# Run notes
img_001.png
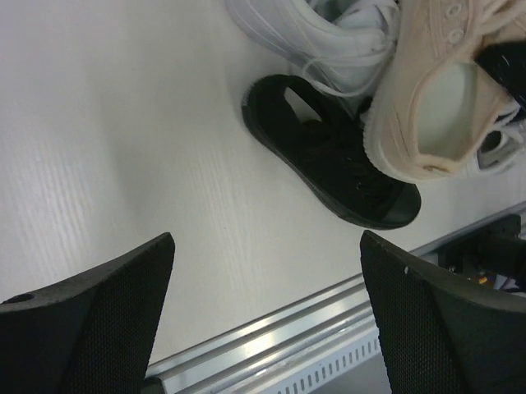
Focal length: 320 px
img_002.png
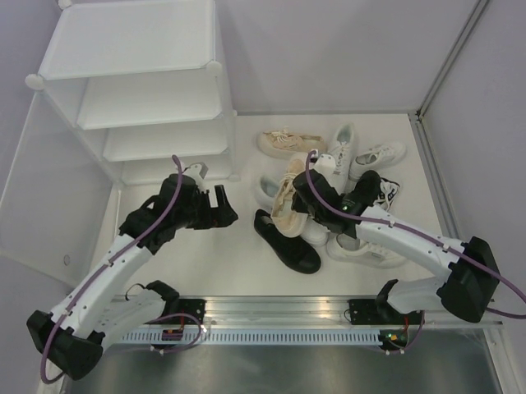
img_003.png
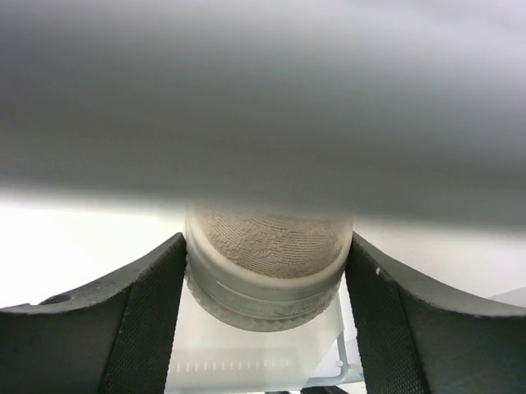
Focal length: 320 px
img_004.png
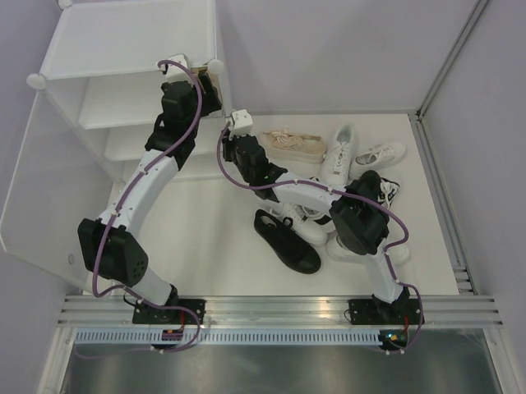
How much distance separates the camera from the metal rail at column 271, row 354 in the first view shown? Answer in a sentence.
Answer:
I'd say 37.3cm.
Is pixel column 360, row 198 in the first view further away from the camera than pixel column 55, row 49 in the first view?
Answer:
Yes.
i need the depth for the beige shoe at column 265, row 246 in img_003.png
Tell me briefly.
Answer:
10.4cm, roughly.
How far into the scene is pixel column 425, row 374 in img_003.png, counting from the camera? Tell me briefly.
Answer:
Approximately 7.0cm.
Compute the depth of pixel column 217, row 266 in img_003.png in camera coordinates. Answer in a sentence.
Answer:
It's about 10.4cm away.
